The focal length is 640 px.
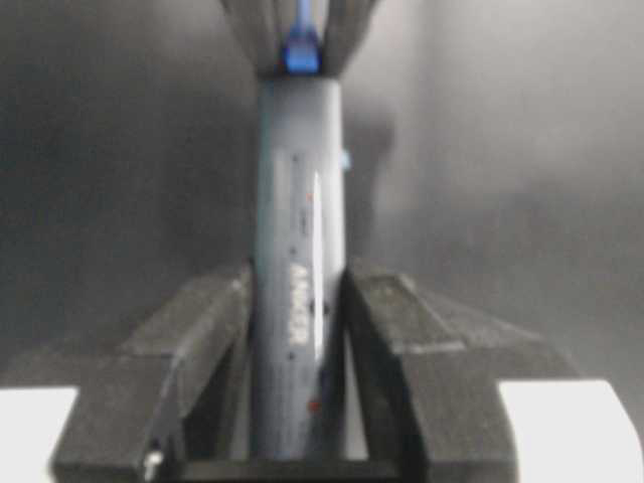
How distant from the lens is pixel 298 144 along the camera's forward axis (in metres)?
0.155

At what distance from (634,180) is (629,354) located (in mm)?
59

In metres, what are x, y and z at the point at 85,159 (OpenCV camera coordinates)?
(-0.071, -0.025, 0.201)

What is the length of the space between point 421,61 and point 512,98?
0.111ft

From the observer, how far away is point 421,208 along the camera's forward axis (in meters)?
0.210

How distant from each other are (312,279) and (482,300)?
0.084 metres

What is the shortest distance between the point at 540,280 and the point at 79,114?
159mm

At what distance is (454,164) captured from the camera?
8.45 inches

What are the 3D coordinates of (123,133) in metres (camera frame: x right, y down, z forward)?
(-0.059, -0.033, 0.203)

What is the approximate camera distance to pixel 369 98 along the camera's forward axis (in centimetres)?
21.5

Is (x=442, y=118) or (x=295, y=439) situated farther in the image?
(x=442, y=118)

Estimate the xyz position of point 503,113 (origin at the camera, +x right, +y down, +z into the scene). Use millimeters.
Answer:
(66, -42, 219)

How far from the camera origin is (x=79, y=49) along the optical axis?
20.7 centimetres

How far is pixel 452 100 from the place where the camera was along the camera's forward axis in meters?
0.217

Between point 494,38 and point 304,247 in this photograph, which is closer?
point 304,247

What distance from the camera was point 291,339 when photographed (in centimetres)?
14.2

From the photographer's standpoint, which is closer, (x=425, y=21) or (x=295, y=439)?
(x=295, y=439)

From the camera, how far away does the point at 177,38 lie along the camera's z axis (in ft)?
0.689

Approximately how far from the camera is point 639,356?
0.696 ft

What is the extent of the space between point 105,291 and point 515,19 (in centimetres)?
16.9

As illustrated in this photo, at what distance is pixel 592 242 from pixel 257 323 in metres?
0.129
